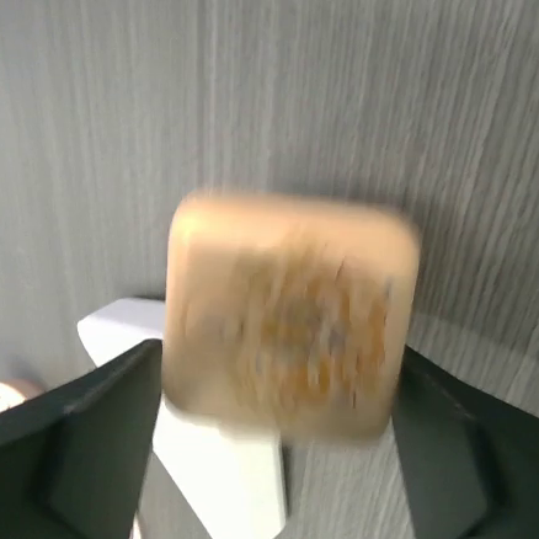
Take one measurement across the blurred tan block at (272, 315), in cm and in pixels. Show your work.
Real size ≈ 6.5 cm
Endpoints: (167, 303), (406, 332)
Size in the image = √((406 − 167)² + (332 − 303)²) = 241 px
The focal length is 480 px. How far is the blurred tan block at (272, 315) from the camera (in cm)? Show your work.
Depth = focal length × real size / size in the image = 480 × 6.5 / 241 = 12.9 cm
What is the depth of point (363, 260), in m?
0.121
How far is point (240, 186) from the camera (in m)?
0.199
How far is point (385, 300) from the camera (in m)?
0.121
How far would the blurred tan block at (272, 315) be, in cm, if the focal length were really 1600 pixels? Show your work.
Depth = focal length × real size / size in the image = 1600 × 6.5 / 241 = 43.2 cm
